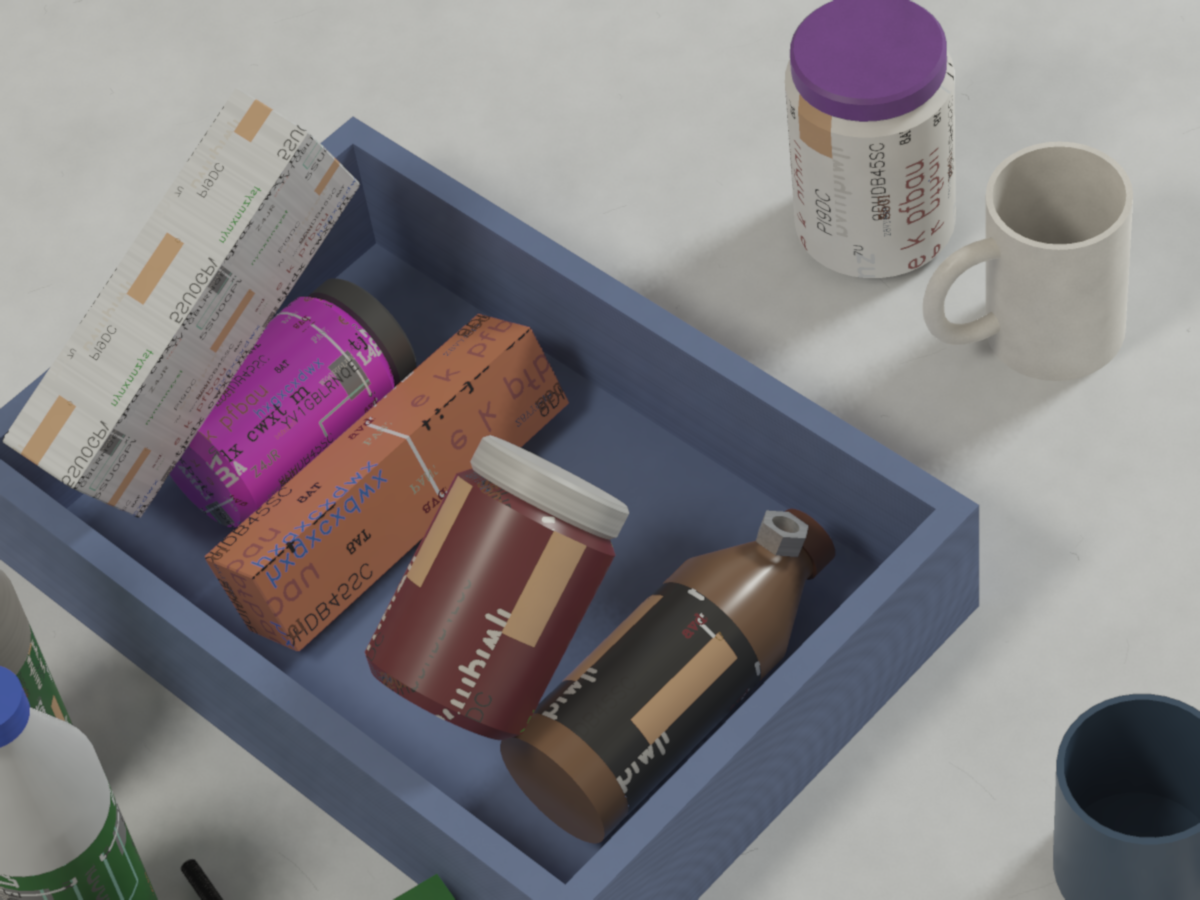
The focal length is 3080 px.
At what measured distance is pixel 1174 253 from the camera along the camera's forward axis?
58.31 inches

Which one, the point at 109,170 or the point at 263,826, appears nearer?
the point at 263,826

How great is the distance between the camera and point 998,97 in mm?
1556

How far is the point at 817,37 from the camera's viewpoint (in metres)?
1.420

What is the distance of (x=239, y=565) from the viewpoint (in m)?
1.353

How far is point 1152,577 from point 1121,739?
4.93 inches

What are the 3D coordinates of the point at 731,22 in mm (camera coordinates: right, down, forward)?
(69, -223, 1607)

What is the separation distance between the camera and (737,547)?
1337mm

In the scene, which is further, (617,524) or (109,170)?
(109,170)

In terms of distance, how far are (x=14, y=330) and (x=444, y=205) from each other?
235 mm

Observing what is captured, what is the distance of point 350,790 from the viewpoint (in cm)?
128.7

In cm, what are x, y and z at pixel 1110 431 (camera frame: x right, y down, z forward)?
(23.5, -0.9, 141.9)

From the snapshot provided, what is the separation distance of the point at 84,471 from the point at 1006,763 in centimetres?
41.0

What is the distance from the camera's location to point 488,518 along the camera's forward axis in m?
1.239

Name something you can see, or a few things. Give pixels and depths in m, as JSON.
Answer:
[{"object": "bottle", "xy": [661, 683], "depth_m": 1.288}, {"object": "nut", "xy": [782, 533], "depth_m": 1.323}]

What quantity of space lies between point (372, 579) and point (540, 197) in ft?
0.838

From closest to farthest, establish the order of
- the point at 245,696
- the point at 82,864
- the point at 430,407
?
1. the point at 82,864
2. the point at 245,696
3. the point at 430,407

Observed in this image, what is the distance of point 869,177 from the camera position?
1.427m
